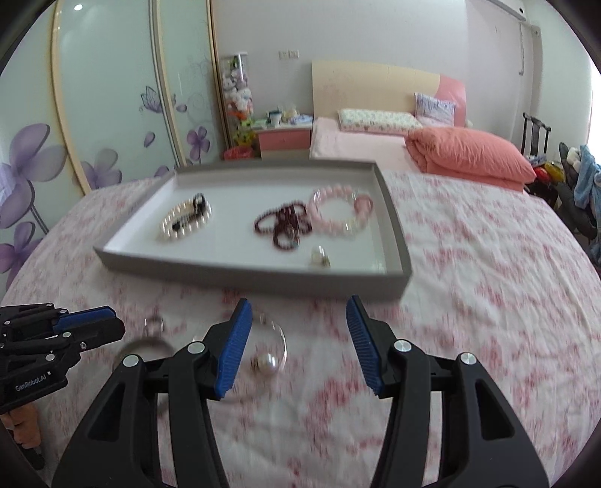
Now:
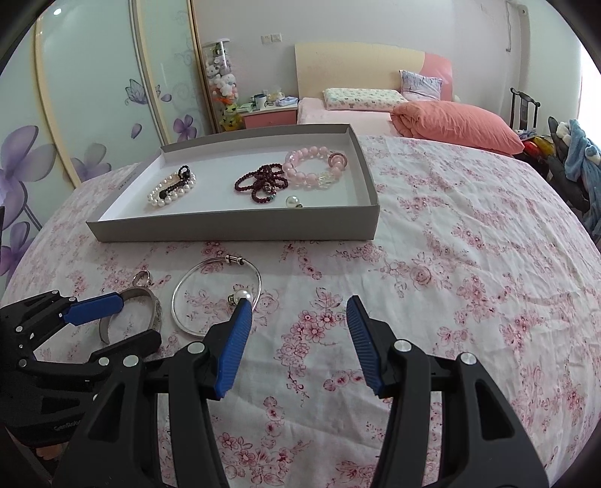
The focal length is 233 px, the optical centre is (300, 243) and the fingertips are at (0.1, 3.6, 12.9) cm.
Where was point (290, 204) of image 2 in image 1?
[315, 256]
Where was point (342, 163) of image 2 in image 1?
[368, 208]
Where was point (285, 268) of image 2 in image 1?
[310, 329]
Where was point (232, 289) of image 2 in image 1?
[254, 349]
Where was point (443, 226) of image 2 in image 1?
[467, 284]
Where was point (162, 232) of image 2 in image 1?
[175, 273]
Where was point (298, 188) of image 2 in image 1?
[322, 235]
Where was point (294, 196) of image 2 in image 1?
[319, 245]
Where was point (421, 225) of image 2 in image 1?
[446, 283]
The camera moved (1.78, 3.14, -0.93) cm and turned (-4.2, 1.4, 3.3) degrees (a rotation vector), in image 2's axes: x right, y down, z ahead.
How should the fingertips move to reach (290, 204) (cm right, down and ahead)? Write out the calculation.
Match in image 1: (315, 256)
Lens distortion: small
With the camera's turn undone = (315, 256) rotated by (4.2, -1.4, -3.3) degrees = (310, 238)
Disparity in y = 238 - 204 = 34 px
Pixels from centre = 238 - 243 = -5 px
Depth = (focal length * move down - pixels from centre * move ahead) / disparity = (233 * 3.14 - (-5) * (-0.93)) / 34 = (731.62 - 4.65) / 34 = 726.97 / 34 = 21.4 cm
Right of the camera = (x - centre x) * depth / focal length = (290 - 300) * 21.4 / 233 = -0.9 cm
Down from the camera = (y - centre y) * depth / focal length = (204 - 243) * 21.4 / 233 = -3.6 cm
Offset = (right, down, depth) - fingertips = (-0.9, -3.6, 21.4) - (0.1, 3.6, 12.9) = (-1.0, -7.2, 8.5) cm
Is that point where the fingertips would close? no
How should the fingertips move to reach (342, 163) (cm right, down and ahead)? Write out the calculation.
Match in image 1: (368, 208)
Lens distortion: too large to triangulate
Depth by eye ≈ 25.9 cm
Right of the camera ≈ 5.0 cm
Down from the camera ≈ -9.5 cm
Offset = (right, down, depth) - fingertips = (5.0, -9.5, 25.9) - (0.1, 3.6, 12.9) = (4.9, -13.1, 13.0) cm
Is that point where the fingertips would close? no
